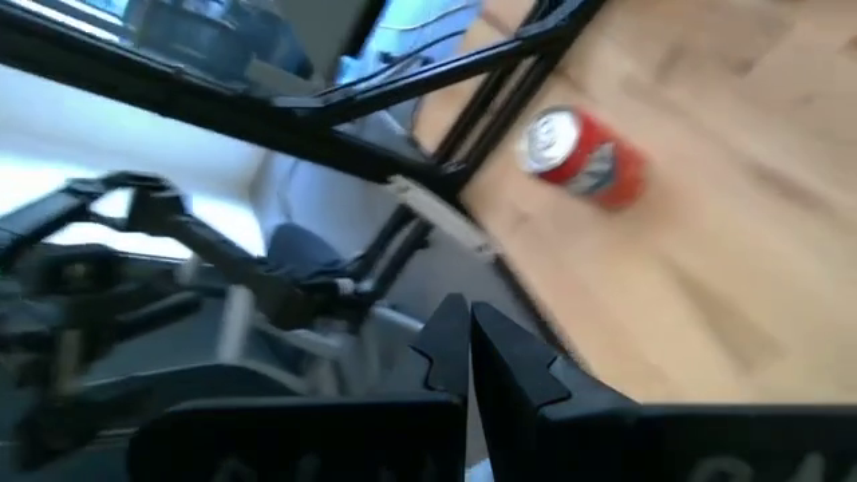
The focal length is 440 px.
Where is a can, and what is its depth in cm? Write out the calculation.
Location: (579, 155)
Opposite edges: (569, 192), (602, 123)
Span in pixels = √((602 − 569)² + (192 − 123)²) = 76 px
Real span ≈ 5.9 cm
Depth = focal length × real span ÷ span in pixels = 440 × 5.9 ÷ 76 = 34.2 cm
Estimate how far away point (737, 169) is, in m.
0.348
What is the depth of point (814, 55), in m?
0.323
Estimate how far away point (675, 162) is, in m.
0.385
